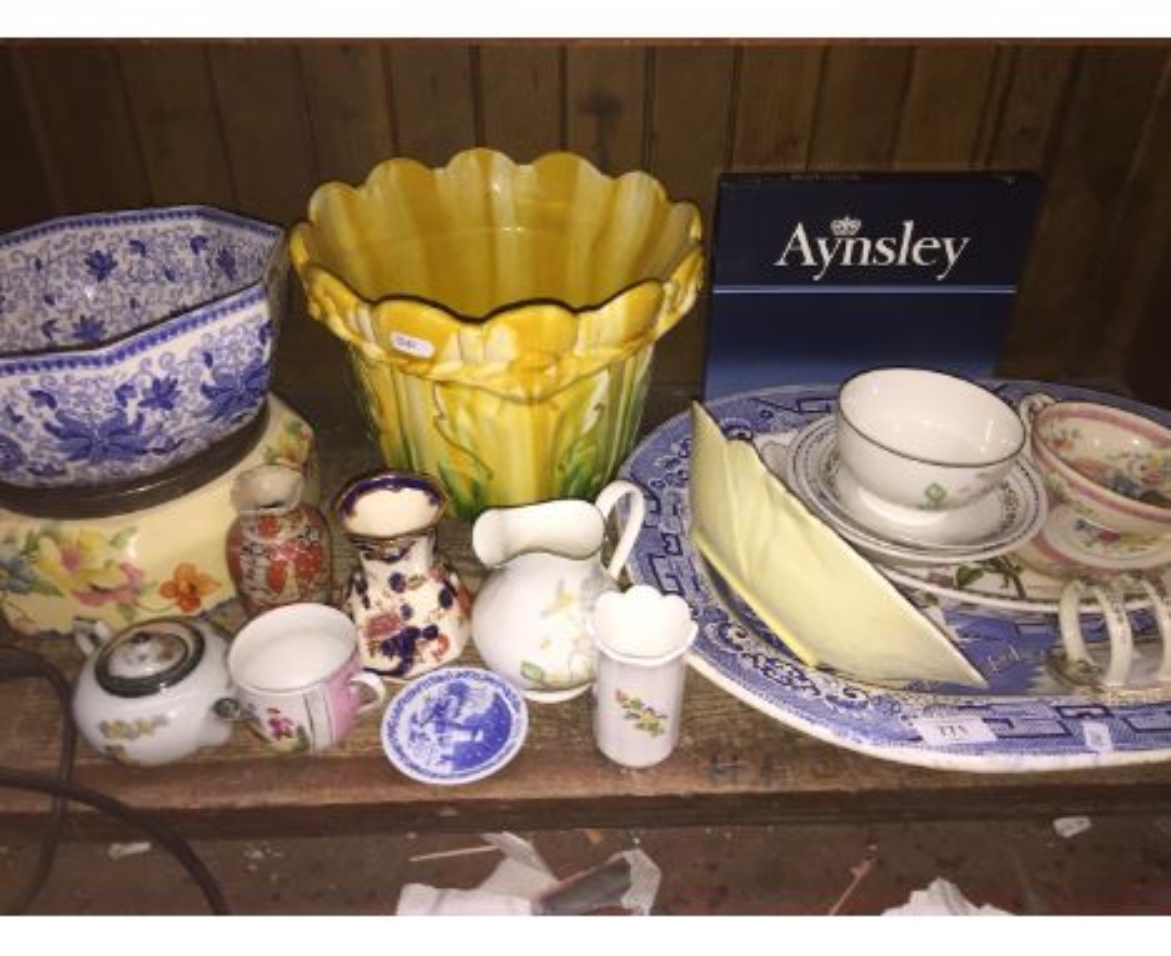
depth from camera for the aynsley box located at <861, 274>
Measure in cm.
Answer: 93.5 centimetres.
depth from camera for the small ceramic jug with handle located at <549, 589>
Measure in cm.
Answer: 78.5 centimetres.
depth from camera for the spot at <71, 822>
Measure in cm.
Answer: 79.4 centimetres.
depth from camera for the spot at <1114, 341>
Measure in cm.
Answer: 106.5 centimetres.
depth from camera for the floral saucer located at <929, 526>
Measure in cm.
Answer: 84.0 centimetres.
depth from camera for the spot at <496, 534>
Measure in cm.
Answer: 80.7 centimetres.
